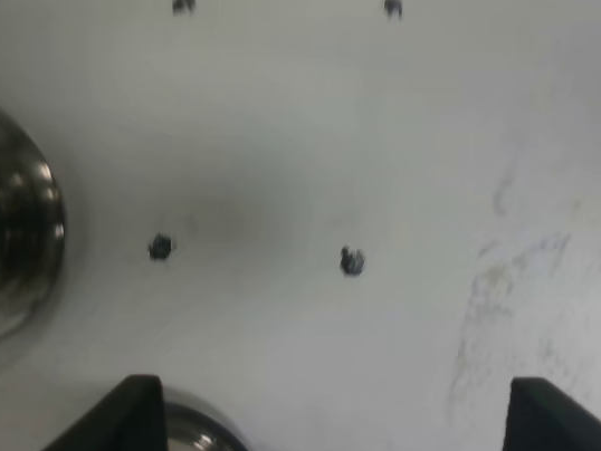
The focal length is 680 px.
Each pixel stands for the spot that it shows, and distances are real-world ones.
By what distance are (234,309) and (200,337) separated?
1.7 centimetres

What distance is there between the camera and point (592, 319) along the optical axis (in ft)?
0.785

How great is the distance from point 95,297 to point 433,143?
0.139m

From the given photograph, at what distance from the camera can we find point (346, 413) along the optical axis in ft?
0.829

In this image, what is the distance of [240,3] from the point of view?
24.3cm

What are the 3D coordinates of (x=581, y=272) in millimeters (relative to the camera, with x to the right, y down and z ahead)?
(99, 17, 238)

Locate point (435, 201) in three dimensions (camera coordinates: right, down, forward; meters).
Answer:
(0.048, -0.009, 0.242)

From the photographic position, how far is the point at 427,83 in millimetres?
239

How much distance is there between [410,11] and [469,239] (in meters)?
0.083

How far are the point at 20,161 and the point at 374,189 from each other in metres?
0.128

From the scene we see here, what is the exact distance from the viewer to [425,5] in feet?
0.776

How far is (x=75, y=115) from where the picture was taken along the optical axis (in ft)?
0.834

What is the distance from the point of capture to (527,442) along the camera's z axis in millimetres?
112

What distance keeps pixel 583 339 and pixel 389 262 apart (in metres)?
0.074

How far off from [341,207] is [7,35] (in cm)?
13.7

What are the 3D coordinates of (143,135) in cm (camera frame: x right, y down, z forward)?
(-5.8, -3.3, 25.2)

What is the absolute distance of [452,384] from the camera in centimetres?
24.7

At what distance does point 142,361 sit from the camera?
26.1cm
